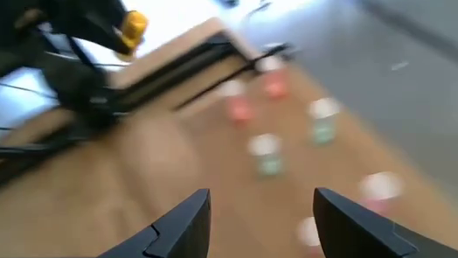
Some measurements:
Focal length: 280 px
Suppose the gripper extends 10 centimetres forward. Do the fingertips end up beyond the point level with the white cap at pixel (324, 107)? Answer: No.
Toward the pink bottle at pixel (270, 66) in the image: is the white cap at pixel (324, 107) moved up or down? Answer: Up.
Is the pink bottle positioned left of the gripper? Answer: No.
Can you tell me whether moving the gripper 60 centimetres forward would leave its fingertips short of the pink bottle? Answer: No.
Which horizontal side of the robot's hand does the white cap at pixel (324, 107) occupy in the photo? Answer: Right.
